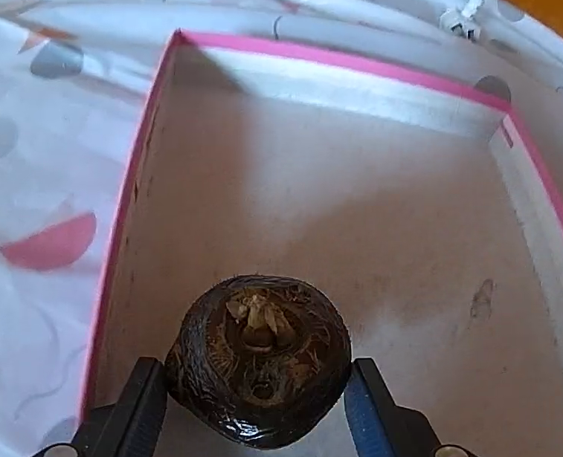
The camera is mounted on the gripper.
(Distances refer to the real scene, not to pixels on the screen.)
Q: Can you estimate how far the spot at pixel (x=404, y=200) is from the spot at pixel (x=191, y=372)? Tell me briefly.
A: Approximately 5.3 inches.
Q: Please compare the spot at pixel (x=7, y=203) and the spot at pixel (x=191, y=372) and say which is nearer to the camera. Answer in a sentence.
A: The spot at pixel (x=191, y=372) is the nearer one.
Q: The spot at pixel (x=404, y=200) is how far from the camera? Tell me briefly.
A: 7.9 inches from the camera.
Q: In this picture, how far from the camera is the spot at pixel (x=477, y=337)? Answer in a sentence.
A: I'd say 6.6 inches.
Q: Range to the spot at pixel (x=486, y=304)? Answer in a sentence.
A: It's roughly 7.0 inches from the lens.
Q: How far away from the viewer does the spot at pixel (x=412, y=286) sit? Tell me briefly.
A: Close to 6.9 inches.
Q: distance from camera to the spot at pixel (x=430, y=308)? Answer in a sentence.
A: Its depth is about 6.7 inches.
